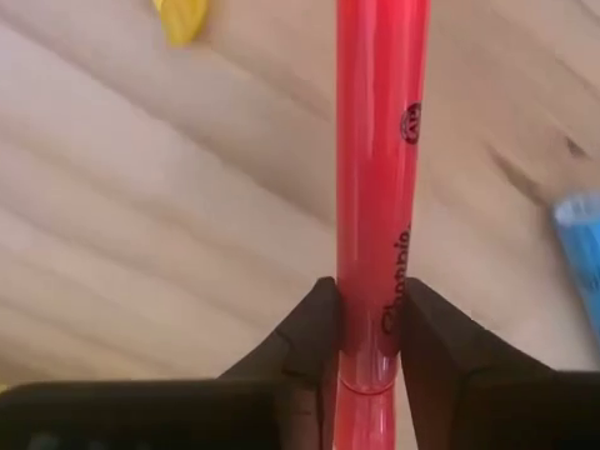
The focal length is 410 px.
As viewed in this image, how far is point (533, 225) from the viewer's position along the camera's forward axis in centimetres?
13.9

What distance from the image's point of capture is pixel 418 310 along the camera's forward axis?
8.2 centimetres

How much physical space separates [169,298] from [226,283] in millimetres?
23

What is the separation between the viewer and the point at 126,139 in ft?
0.436

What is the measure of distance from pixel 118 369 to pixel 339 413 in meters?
0.105

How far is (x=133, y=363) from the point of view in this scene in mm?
166

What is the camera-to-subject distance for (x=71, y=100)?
0.424ft

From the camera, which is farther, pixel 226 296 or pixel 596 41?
pixel 226 296

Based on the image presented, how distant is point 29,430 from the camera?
0.122 ft

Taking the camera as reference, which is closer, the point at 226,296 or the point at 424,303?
the point at 424,303

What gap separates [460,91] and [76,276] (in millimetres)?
148

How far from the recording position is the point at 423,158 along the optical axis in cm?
13.2

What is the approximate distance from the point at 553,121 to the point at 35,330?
0.202 meters

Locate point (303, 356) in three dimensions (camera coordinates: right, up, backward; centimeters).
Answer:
(0.1, -2.1, -6.4)

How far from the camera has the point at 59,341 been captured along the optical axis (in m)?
0.163

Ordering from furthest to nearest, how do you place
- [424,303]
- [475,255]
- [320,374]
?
[475,255] > [424,303] > [320,374]

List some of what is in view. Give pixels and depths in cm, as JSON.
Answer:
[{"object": "red marker", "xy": [376, 149], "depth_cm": 8.1}]

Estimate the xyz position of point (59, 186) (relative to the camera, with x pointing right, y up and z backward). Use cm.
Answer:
(-8.0, 1.3, -14.0)
